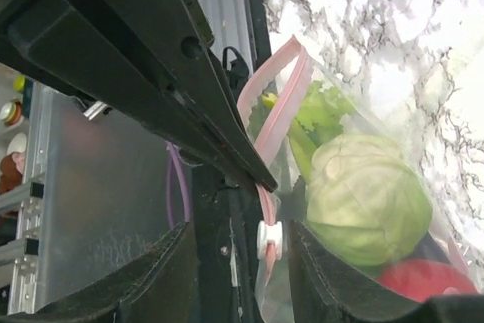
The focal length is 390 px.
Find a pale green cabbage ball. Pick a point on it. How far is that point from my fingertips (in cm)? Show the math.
Where the fingertips would meet: pixel (239, 228), depth ≈ 14.9 cm
Pale green cabbage ball: pixel (369, 211), depth ≈ 25.3 cm
Ahead = object depth - fingertip depth = 25.3 - 14.9 = 10.4 cm
Right of the fingertips ≈ 7.9 cm
Down from the fingertips ≈ 0.3 cm
Total distance = sqrt(ahead^2 + right^2 + down^2) = sqrt(10.4^2 + 7.9^2 + 0.3^2) = 13.1 cm
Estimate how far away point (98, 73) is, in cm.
13.1
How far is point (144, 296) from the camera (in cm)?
7.9
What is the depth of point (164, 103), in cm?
15.1
